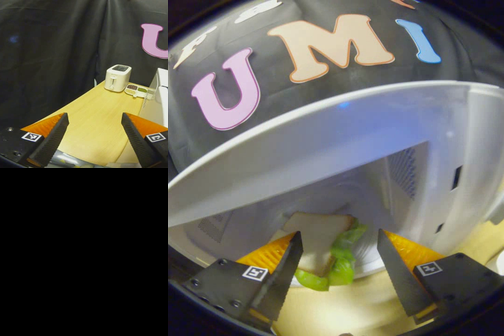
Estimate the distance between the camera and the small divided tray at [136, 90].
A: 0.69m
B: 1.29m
A
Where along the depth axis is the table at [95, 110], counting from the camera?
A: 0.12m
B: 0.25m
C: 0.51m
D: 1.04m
C
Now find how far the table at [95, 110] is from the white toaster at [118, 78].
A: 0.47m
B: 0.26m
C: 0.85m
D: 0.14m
B
